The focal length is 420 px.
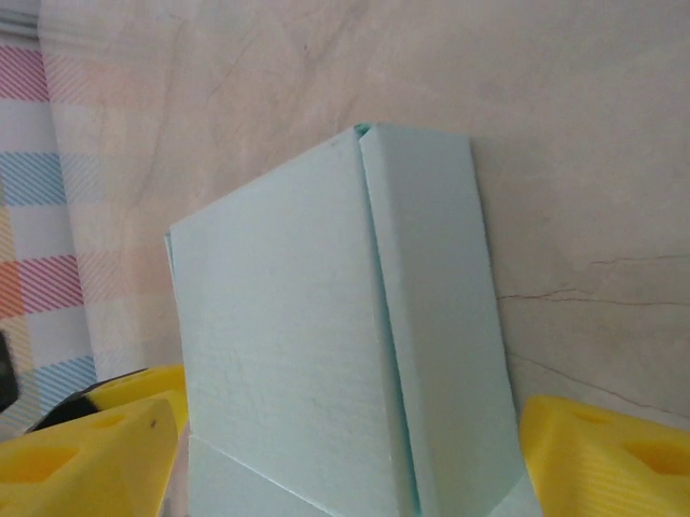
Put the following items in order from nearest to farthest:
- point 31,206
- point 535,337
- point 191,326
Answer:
1. point 535,337
2. point 191,326
3. point 31,206

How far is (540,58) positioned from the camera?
0.350 ft

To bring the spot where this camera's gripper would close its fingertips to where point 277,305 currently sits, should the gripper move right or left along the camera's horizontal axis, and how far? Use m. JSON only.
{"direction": "left", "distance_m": 0.020}

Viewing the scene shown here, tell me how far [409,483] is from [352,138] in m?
0.08

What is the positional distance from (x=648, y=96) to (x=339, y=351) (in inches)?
3.56

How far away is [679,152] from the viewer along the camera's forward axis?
0.09 metres

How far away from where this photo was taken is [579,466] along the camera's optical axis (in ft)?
0.24

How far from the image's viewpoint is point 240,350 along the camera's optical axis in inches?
5.83

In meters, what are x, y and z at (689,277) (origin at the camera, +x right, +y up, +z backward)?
(0.075, -0.004, -0.090)

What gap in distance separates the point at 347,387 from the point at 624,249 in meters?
0.07

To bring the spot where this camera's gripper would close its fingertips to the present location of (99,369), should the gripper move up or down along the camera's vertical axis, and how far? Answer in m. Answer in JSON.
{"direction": "down", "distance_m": 0.134}

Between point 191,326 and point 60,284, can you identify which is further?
point 60,284

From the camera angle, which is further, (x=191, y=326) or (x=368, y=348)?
(x=191, y=326)

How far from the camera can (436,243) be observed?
0.11m

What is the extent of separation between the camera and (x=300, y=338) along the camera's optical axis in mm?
119

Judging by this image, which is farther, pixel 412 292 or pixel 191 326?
pixel 191 326

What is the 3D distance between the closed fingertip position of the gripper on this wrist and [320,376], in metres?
0.02

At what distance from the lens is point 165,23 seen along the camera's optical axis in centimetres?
28.2

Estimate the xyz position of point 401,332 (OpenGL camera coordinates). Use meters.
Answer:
(0.014, -0.016, -0.096)

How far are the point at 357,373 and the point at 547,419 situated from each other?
0.137ft

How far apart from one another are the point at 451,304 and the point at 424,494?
0.147ft

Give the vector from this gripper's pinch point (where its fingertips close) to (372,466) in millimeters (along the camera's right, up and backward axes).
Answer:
(6, -14, -8)

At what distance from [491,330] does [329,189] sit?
5.9 cm

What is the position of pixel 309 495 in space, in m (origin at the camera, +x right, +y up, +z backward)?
(-0.009, -0.068, -0.122)

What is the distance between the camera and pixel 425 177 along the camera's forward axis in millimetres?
105

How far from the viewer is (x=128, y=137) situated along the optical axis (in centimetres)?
37.6

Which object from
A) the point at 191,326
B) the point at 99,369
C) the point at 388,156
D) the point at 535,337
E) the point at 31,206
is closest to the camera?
the point at 388,156
